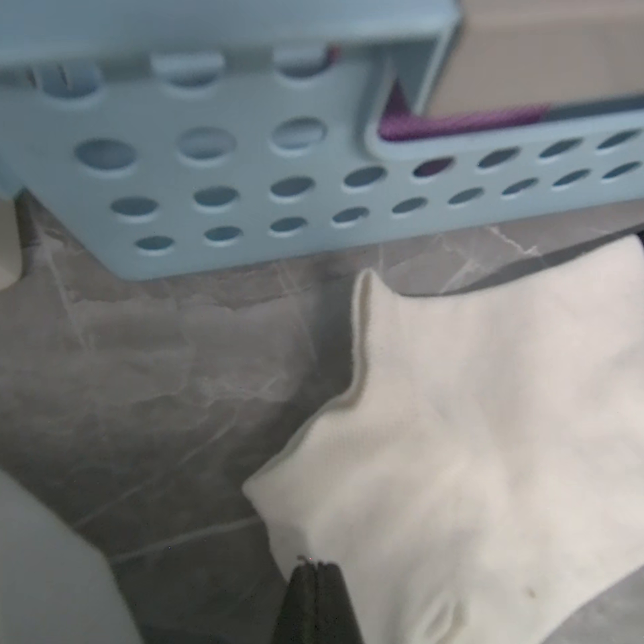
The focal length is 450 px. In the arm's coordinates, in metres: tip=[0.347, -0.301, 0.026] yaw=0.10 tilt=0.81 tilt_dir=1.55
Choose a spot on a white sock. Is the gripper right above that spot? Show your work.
White sock: at (531, 445)
Where the gripper would land: (325, 586)
Gap right in the image ≈ 0.053 m
Gap up in the image ≈ 0.028 m
Image right, in the arm's axes = (cos(yaw), sin(yaw)) = (cos(0.10), sin(0.10)) = (0.995, 0.100)
Image up, in the arm's axes = (-sin(yaw), cos(yaw)) = (-0.100, 0.995)
Move = gap right × image right + gap up × image up = 0.053 × (0.995, 0.100) + 0.028 × (-0.100, 0.995) = (0.050, 0.033) m
Target = tip + move = (0.347, -0.301) + (0.050, 0.033) = (0.397, -0.268) m
Distance to move = √(0.050² + 0.033²) = 0.060 m
Lined up (within 0.02 m)? 0.060 ≥ 0.02, so no
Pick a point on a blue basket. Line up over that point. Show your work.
Blue basket: at (160, 82)
Where the gripper would land: (325, 586)
Gap right in the image ≈ -0.029 m
Gap up in the image ≈ 0.064 m
Image right, in the arm's axes = (cos(yaw), sin(yaw)) = (cos(0.10), sin(0.10)) = (0.995, 0.100)
Image up, in the arm's axes = (-sin(yaw), cos(yaw)) = (-0.100, 0.995)
Move = gap right × image right + gap up × image up = -0.029 × (0.995, 0.100) + 0.064 × (-0.100, 0.995) = (-0.035, 0.061) m
Target = tip + move = (0.347, -0.301) + (-0.035, 0.061) = (0.312, -0.240) m
Distance to move = √((-0.035)² + 0.061²) = 0.070 m
Lined up before moving (within 0.02 m)? 0.070 ≥ 0.02, so no
